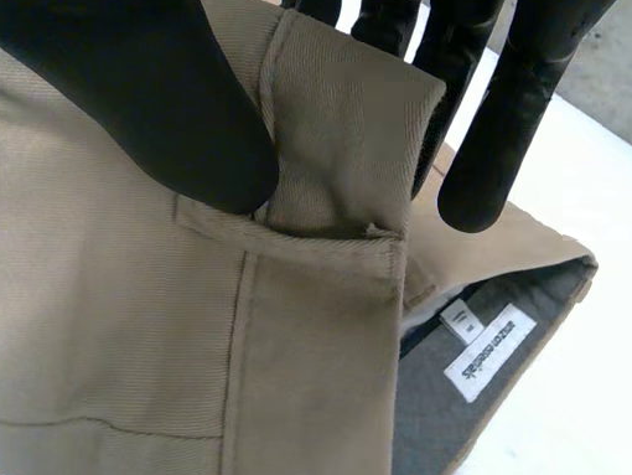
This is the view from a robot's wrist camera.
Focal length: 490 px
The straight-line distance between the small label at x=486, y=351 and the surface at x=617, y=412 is 8.0 centimetres.
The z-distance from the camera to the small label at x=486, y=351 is 23.5 centimetres.
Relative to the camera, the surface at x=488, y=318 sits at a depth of 24.8 centimetres.
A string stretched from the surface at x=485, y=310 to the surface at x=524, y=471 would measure 7.6 centimetres.
